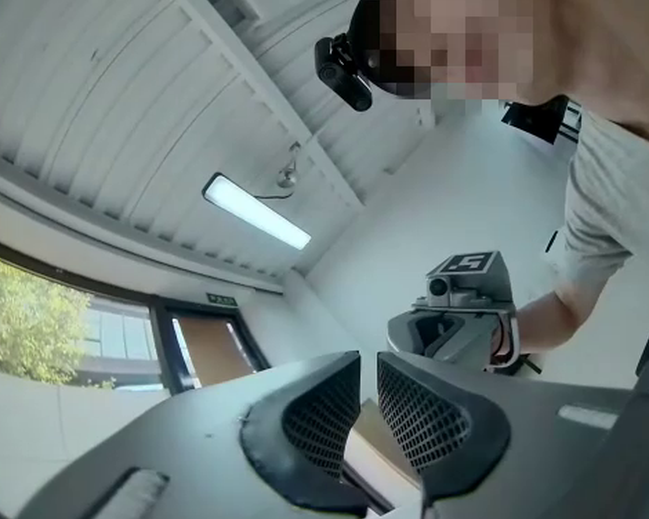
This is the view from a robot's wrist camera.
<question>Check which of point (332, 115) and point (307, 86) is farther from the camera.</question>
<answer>point (332, 115)</answer>
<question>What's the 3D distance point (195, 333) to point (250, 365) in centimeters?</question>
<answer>54</answer>
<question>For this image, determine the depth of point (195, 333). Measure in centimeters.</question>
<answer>161</answer>
